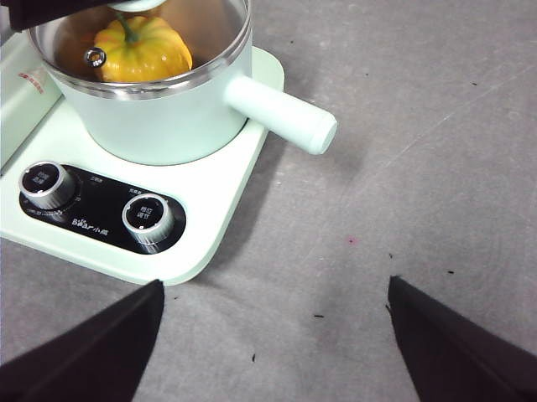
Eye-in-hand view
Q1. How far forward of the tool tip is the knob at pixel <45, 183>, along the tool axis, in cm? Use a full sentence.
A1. Along the tool axis, the knob at pixel <45, 183> sits beyond the tool tip by 16.3 centimetres.

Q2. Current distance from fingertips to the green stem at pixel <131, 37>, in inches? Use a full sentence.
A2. Measured from the fingertips, the green stem at pixel <131, 37> is 11.0 inches away.

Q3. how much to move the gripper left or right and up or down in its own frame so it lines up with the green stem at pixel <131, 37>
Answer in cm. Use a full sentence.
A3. To line the gripper up with the green stem at pixel <131, 37> in its own frame, it should move 12.0 centimetres left and 8.4 centimetres up.

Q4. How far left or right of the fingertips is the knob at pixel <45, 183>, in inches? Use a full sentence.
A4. In the left-right direction, the knob at pixel <45, 183> is displaced from the claw by 6.7 inches left.

